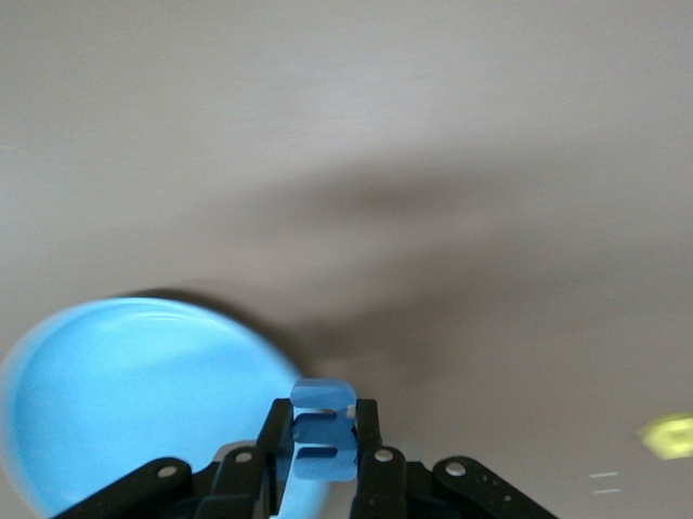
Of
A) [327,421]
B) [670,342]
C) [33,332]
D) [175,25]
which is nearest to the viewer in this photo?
[327,421]

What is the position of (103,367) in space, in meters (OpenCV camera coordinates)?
(-0.153, 0.064, 0.258)

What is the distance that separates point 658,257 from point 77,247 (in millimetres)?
333

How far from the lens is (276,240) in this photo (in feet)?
0.784

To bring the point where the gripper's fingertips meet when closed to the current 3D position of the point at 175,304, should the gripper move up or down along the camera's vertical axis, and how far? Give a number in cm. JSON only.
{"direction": "up", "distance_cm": 4.0}

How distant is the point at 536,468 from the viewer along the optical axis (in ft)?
0.891

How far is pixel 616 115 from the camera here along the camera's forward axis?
0.693 feet

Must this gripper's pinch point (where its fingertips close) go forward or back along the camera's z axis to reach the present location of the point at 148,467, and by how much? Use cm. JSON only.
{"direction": "back", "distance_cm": 5.4}

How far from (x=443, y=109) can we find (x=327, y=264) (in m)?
0.104

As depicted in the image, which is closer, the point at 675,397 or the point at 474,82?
the point at 474,82

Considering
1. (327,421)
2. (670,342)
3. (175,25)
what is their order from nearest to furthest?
(327,421)
(175,25)
(670,342)

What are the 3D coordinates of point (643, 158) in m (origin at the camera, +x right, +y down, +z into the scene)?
(0.153, -0.055, 0.216)

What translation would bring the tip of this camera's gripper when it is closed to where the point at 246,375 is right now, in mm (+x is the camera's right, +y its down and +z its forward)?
(-53, 6, 92)

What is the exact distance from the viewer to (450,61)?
20.9 cm

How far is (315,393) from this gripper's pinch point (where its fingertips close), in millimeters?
24

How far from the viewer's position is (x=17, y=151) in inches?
9.16

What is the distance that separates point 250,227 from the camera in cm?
23.8

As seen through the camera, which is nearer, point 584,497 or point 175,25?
point 175,25

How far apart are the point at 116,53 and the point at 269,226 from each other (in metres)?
0.118

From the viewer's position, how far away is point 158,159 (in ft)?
0.754

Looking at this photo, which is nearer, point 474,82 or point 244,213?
point 474,82

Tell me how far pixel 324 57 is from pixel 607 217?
173mm

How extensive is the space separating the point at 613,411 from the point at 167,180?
0.983 feet

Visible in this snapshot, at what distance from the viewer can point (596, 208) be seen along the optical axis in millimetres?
224

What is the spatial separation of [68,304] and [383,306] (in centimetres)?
19.4

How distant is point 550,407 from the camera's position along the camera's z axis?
0.849 ft

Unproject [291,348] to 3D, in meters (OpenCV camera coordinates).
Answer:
(-0.036, 0.052, 0.257)
